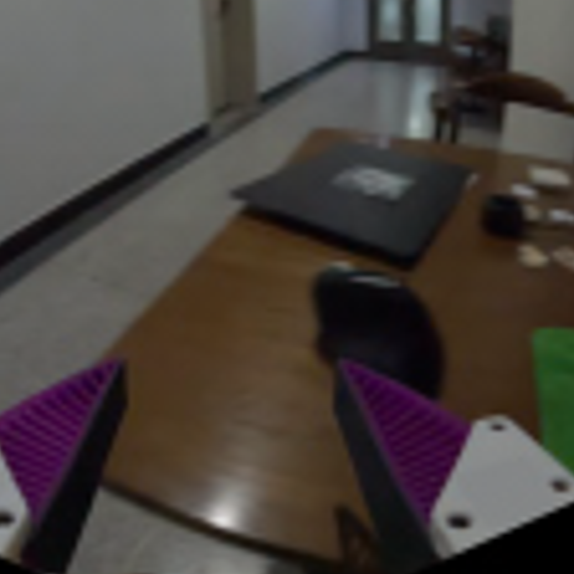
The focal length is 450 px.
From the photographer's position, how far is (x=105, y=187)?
219.3cm

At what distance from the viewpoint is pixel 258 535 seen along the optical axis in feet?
0.696

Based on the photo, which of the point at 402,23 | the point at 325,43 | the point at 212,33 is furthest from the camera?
the point at 402,23

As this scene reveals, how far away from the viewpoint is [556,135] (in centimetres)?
155.6

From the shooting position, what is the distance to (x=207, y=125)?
10.173ft

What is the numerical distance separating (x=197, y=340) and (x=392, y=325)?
144 mm

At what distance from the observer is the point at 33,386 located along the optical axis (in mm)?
1219

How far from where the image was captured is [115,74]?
1.988 meters

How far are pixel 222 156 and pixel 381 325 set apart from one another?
272.3 centimetres

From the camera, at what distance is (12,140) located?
60.19 inches

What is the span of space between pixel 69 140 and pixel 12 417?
6.924ft

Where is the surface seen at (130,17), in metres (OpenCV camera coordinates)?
(-0.798, -1.392, 1.936)

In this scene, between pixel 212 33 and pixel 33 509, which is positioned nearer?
pixel 33 509

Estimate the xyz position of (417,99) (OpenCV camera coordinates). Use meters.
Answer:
(1.422, -1.880, 4.268)

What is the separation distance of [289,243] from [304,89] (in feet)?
15.141

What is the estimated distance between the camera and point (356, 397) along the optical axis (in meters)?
0.134

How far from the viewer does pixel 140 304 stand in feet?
5.234

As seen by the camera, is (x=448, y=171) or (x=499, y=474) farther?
(x=448, y=171)

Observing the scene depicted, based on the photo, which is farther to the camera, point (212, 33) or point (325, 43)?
point (325, 43)

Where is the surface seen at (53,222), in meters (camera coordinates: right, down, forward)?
(-1.098, -0.275, 1.908)

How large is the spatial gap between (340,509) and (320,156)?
0.536 meters

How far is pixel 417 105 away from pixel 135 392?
4.379 metres

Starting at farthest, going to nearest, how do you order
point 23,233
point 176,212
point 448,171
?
point 176,212
point 23,233
point 448,171
